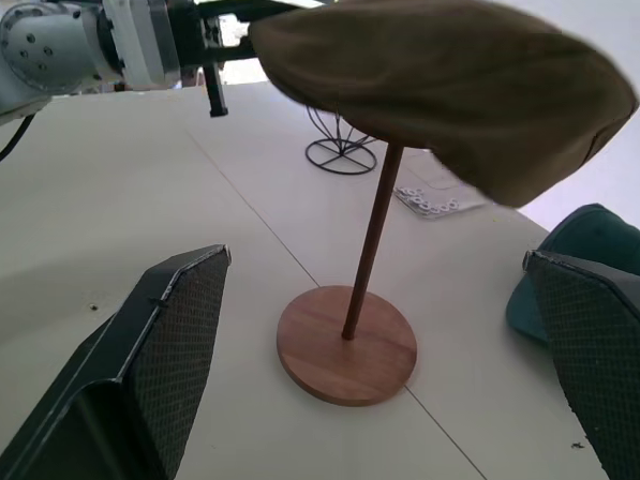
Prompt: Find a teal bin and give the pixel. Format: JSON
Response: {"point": null}

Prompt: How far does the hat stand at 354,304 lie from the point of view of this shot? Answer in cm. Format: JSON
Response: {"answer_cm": 38.9}

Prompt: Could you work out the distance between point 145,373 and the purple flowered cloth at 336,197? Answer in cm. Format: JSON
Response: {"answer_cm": null}

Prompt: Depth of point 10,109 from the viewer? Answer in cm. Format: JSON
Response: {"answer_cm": 29.4}

